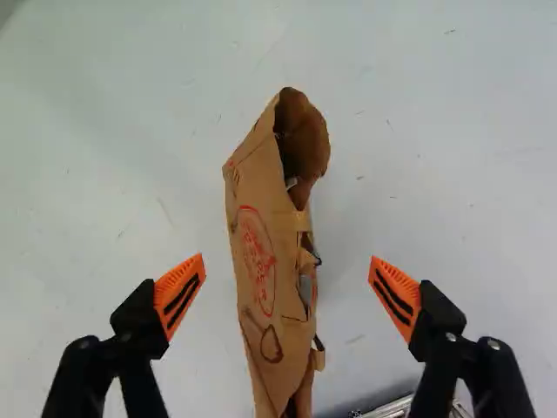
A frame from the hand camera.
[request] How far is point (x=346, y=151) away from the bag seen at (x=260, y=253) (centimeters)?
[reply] Somewhere around 34.9 centimeters.
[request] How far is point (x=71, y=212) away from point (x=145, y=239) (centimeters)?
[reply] Somewhere around 19.8 centimeters.
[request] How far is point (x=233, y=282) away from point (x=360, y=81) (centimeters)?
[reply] Somewhere around 57.7 centimeters.
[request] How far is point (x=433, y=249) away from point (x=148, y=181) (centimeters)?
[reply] Somewhere around 72.5 centimeters.
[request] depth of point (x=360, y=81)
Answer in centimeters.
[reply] Estimated at 49.2 centimeters.
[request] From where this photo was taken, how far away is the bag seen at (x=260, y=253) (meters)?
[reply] 0.291 meters.
